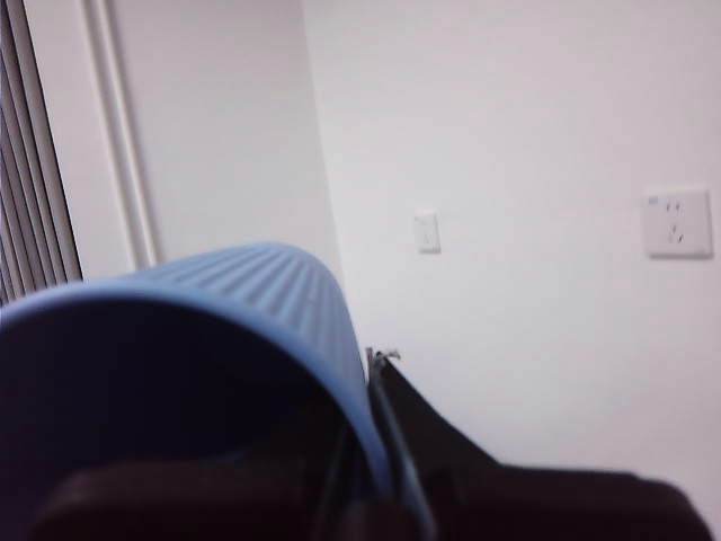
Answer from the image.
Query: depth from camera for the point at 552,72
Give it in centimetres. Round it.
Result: 82 centimetres
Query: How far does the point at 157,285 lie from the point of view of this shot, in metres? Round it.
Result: 0.10 metres
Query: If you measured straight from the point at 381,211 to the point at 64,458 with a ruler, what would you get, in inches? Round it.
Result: 46 inches
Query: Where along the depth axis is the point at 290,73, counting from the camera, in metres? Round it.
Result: 1.42 metres
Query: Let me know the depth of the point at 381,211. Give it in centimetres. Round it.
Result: 128 centimetres
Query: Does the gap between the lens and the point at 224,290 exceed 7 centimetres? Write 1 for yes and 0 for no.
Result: 1
